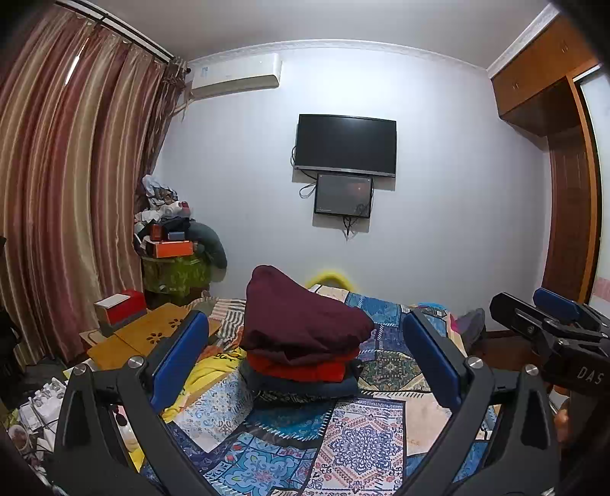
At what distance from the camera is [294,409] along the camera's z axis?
1.566ft

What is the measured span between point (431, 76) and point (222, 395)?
7.735 feet

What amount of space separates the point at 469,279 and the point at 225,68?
8.891ft

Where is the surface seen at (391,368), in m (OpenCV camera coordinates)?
(0.235, 0.334, 0.551)

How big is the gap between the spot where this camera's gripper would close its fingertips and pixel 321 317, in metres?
0.392

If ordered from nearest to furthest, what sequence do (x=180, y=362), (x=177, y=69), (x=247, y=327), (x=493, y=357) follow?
(x=180, y=362), (x=247, y=327), (x=493, y=357), (x=177, y=69)

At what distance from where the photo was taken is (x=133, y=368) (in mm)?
63

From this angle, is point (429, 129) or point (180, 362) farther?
point (429, 129)

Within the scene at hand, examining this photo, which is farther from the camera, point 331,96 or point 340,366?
point 331,96

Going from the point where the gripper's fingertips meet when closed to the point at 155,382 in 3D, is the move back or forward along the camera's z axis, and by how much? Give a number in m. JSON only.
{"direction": "back", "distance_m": 0.066}

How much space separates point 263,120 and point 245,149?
277mm

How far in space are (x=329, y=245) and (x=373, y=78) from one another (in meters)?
1.402

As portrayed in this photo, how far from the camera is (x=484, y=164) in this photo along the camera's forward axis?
55.70 inches

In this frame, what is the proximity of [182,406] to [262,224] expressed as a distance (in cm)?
148.6

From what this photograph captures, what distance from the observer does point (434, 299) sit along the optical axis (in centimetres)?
164.1

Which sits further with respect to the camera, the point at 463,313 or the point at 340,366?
the point at 463,313

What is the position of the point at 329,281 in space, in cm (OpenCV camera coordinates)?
(18.1, 26.0, 175.7)

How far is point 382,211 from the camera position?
1619mm

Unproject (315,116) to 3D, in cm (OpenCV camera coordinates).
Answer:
(7.5, -94.7, 153.1)

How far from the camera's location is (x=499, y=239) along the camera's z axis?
57.96 inches

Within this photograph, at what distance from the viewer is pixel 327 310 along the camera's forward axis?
539 millimetres

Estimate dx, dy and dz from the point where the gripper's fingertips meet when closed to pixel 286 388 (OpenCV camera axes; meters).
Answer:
(-0.039, 0.264, 0.297)

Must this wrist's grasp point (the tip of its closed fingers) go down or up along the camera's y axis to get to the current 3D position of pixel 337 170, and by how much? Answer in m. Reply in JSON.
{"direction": "up", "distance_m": 0.561}

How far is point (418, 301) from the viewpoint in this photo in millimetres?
1668

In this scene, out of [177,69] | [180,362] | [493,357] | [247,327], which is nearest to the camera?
[180,362]

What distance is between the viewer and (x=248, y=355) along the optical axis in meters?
0.424

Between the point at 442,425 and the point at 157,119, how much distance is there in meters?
2.506
